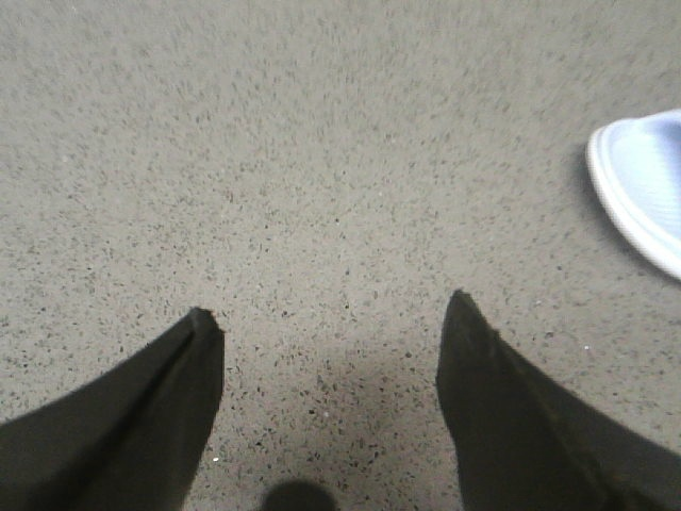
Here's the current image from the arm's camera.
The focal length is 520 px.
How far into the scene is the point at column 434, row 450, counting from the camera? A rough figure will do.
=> Approximately 24 centimeters.
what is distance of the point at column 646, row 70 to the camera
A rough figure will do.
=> Approximately 34 centimeters.
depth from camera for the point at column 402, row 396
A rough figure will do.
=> Approximately 26 centimeters.
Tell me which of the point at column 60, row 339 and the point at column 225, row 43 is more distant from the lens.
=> The point at column 225, row 43.
